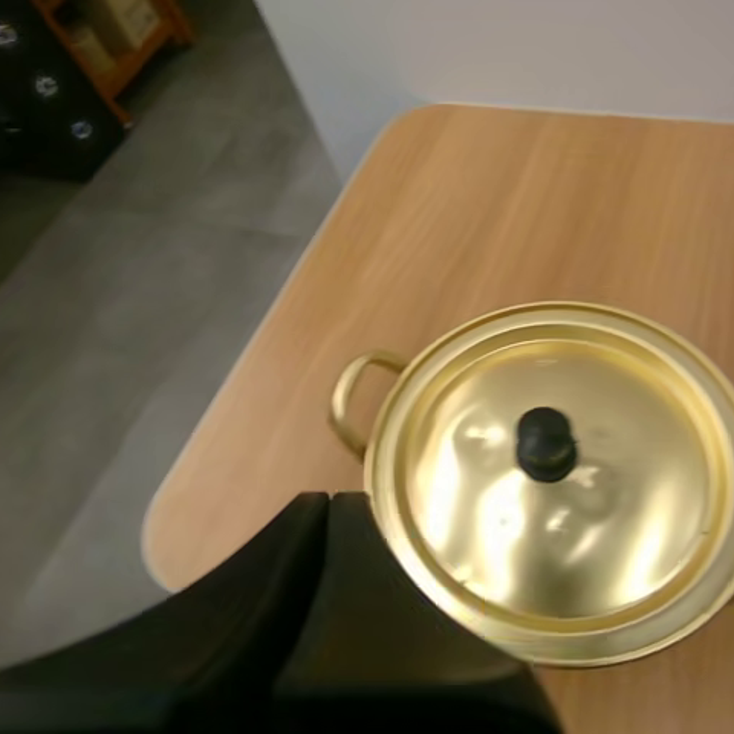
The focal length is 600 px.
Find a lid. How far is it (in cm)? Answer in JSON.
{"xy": [617, 474], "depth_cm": 25.1}
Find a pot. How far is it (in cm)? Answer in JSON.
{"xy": [725, 516], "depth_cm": 23.4}
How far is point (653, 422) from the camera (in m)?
0.262
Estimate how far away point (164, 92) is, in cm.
219.8
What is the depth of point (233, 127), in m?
1.961
